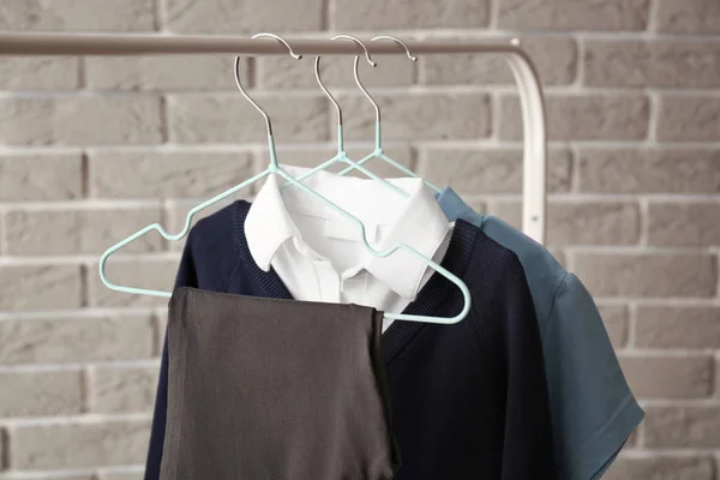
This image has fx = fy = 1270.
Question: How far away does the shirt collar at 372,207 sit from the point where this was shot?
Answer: 139 centimeters

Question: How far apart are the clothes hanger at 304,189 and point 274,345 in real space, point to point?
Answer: 17 centimeters

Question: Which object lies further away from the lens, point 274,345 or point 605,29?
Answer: Point 605,29

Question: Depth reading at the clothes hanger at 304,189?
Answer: 125 centimeters

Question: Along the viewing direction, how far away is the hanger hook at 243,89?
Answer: 134 centimeters

